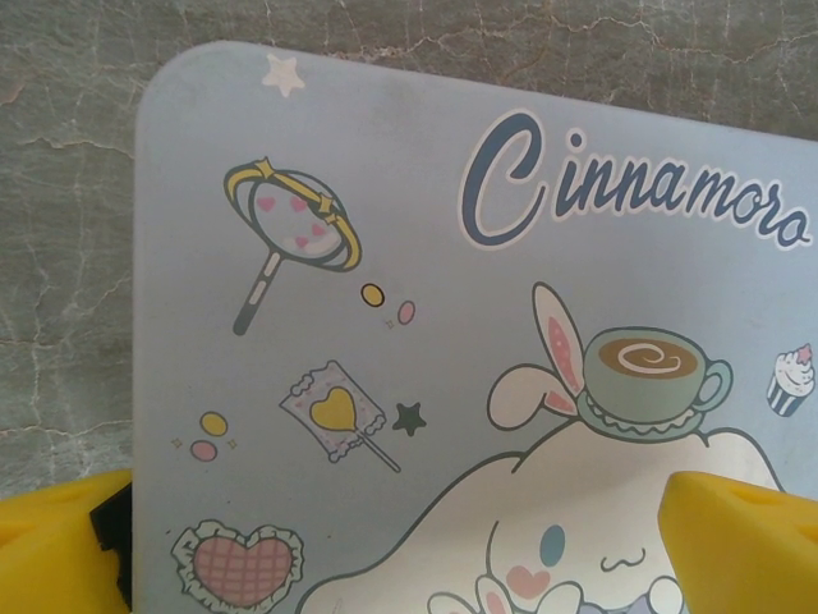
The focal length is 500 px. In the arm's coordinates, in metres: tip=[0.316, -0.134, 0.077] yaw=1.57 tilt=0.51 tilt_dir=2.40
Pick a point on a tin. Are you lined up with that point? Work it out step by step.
Tin: pixel (384, 256)
Where the gripper would land: (405, 490)
Offset right in the picture: about -0.003 m
Offset up in the picture: about 0.044 m
Picture right, in the arm's axes = (cos(yaw), sin(yaw)) = (cos(1.57), sin(1.57)) = (0.001, 1.000)
Picture up, in the arm's axes = (-sin(yaw), cos(yaw)) = (-1.000, 0.001)
Move = offset right * picture right + offset up * picture up = -0.003 * (0.001, 1.000) + 0.044 * (-1.000, 0.001) = (-0.044, -0.003) m
Goal = tip + move = (0.316, -0.134) + (-0.044, -0.003) = (0.272, -0.137) m
Distance to move = sqrt((-0.044)^2 + (-0.003)^2) = 0.044 m
Lined up (within 0.02 m)? 0.044 >= 0.02, so no
